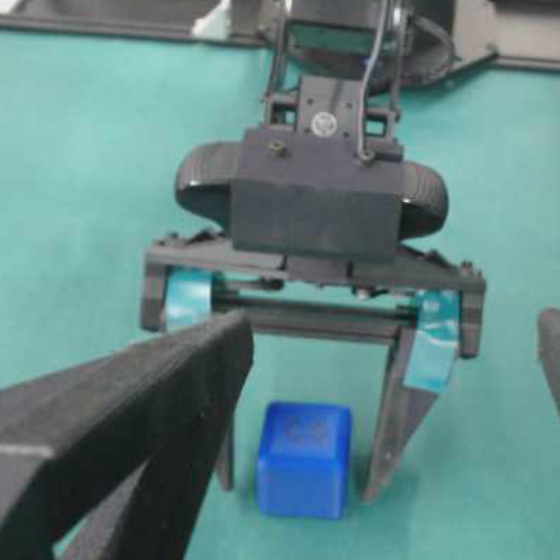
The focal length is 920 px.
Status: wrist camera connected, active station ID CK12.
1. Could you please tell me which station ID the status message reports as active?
Station ID CK12.
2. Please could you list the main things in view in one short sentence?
I can see a black robotic gripper with teal tape, a blue cube, a green surface and parts of another dark gripper.
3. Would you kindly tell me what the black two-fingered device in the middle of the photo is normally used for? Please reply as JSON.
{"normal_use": "grasping, holding and moving objects"}
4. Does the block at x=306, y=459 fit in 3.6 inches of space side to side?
Yes.
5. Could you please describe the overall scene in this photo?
A black robotic gripper reaches down over a green surface, with its two fingers on either side of a blue cube. Pieces of shiny teal tape are wrapped around the gripper's fingers. Dark, blurry fingers of the camera's own gripper show at the left and right edges.
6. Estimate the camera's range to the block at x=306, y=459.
15.3 inches.
